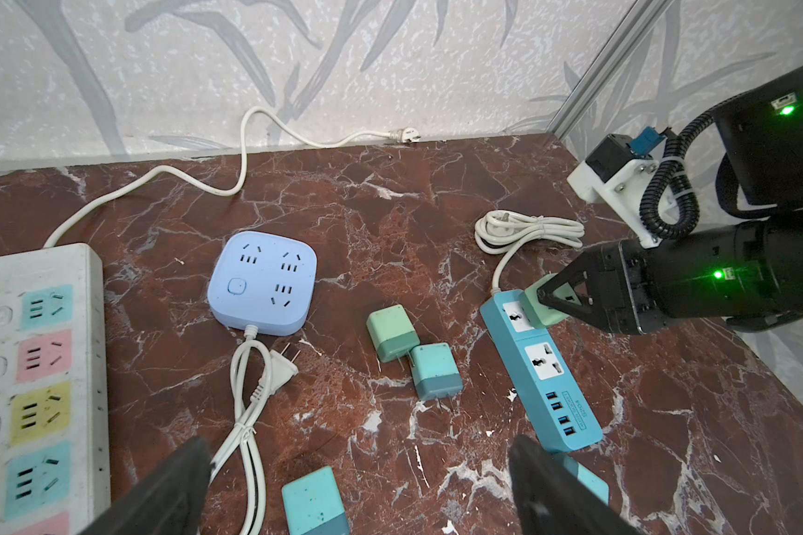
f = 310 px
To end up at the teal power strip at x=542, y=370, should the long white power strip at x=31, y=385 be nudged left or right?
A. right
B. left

A. right

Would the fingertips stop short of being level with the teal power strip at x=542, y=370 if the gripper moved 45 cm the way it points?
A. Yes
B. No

B. No

